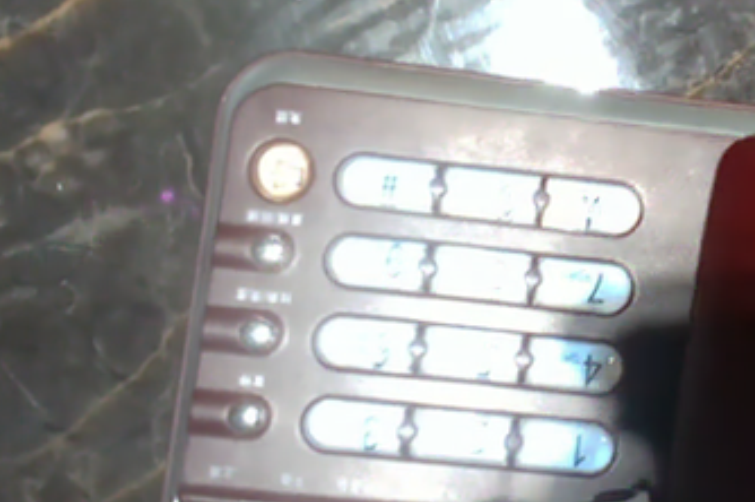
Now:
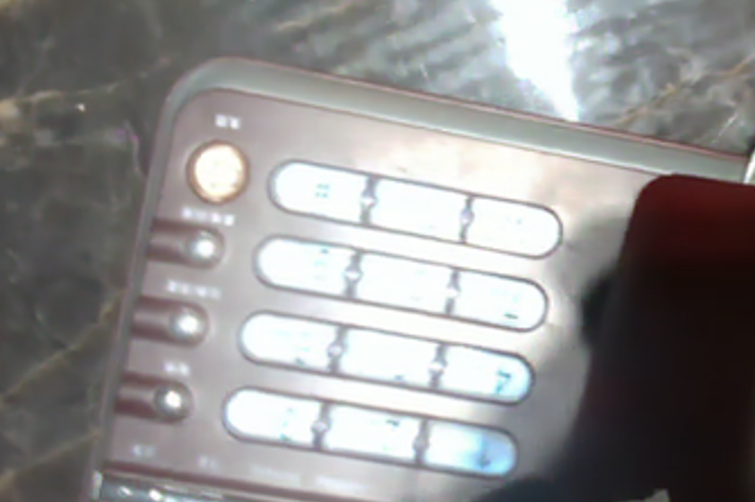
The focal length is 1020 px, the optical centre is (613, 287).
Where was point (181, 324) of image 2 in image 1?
[253, 334]
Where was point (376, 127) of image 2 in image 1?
[442, 112]
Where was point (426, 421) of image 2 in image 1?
[516, 419]
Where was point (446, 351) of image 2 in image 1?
[531, 343]
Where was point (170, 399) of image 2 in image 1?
[246, 415]
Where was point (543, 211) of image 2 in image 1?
[621, 187]
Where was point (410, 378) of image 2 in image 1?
[496, 375]
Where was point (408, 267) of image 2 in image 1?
[484, 257]
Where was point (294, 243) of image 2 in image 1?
[366, 239]
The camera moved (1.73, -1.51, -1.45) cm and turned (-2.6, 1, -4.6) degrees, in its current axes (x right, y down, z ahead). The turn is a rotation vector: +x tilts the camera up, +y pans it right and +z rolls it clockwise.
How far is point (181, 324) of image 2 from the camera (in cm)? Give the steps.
In image 1: (253, 334)
Lens distortion: small
Without the rotation = (253, 334) rotated by (2.6, -1, 4.6) degrees = (232, 258)
Shift in y = 258 - 324 = -66 px
Pixels from centre = 258 - 287 = -29 px
Depth = (focal length * move down - pixels from centre * move ahead) / shift = (1020 * (-1.51) - (-29) * (-1.45)) / (-66) = (-1540.2 - 42.05) / (-66) = -1582.25 / (-66) = 24.0 cm
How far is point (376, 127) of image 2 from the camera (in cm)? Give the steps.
In image 1: (442, 112)
Lens distortion: small
Without the rotation = (442, 112) rotated by (2.6, -1, 4.6) degrees = (439, 49)
Shift in y = 49 - 127 = -78 px
Pixels from centre = 49 - 287 = -238 px
Depth = (focal length * move down - pixels from centre * move ahead) / shift = (1020 * (-1.51) - (-238) * (-1.45)) / (-78) = (-1540.2 - 345.1) / (-78) = -1885.3 / (-78) = 24.2 cm
